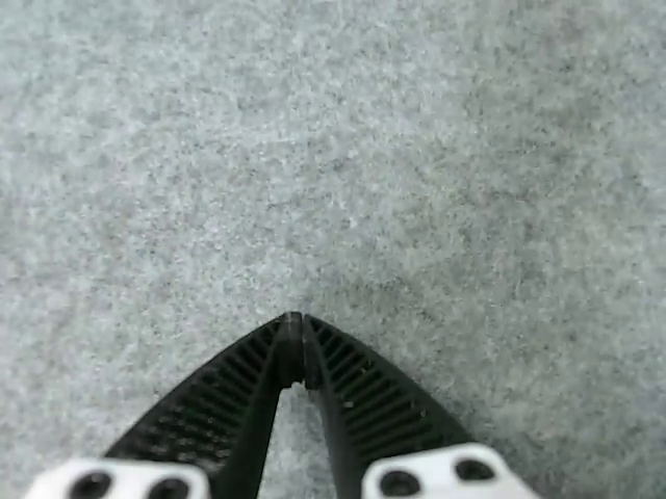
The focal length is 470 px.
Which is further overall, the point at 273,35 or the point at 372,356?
the point at 273,35

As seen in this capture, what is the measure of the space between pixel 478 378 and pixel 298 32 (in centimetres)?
11.1

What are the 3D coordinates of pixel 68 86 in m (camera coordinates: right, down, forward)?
(-0.075, -0.047, 0.141)

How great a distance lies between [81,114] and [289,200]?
0.067 metres

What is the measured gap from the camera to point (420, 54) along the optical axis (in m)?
0.139

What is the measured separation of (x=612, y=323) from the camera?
0.129 m

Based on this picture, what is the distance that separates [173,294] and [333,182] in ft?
0.182

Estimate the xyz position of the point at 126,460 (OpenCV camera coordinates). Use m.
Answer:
(-0.032, 0.035, 0.078)

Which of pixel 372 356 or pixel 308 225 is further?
pixel 308 225

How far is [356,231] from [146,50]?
0.083 meters

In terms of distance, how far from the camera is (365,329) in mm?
131

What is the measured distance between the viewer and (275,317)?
13.2 centimetres

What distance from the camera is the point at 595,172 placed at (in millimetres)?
134

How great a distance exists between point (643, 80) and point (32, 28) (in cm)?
18.2

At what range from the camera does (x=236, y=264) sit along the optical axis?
0.134 meters

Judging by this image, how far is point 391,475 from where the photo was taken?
0.075m

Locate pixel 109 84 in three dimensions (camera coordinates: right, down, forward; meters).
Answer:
(-0.063, -0.048, 0.141)

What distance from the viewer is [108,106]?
5.52 inches

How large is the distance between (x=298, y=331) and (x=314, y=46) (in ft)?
0.273

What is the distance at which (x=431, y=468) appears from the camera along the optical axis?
75 millimetres
